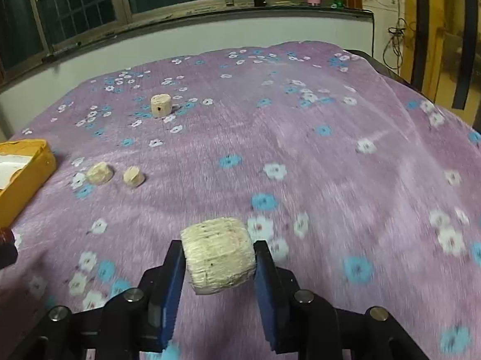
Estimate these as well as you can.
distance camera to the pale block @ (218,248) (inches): 4.0
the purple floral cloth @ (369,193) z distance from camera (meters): 0.180
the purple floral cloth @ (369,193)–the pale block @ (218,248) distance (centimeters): 14.8
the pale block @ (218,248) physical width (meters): 0.029
